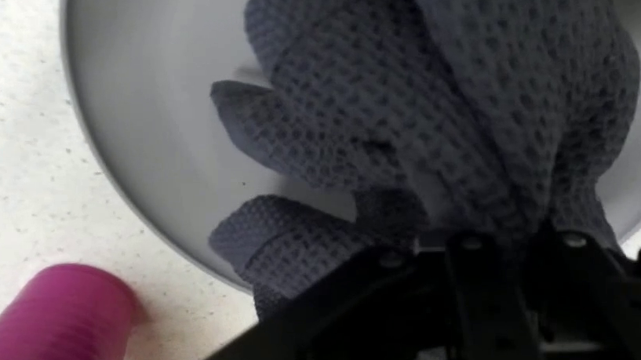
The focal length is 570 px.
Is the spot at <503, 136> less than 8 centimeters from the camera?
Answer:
No
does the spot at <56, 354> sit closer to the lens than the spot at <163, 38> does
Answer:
No
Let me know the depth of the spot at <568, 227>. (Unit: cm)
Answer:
13.3 centimeters
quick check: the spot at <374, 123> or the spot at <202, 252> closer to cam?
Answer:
The spot at <374, 123>
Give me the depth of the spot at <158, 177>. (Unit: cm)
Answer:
27.3 centimeters
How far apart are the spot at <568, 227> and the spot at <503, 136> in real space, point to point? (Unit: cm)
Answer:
3.0 centimeters
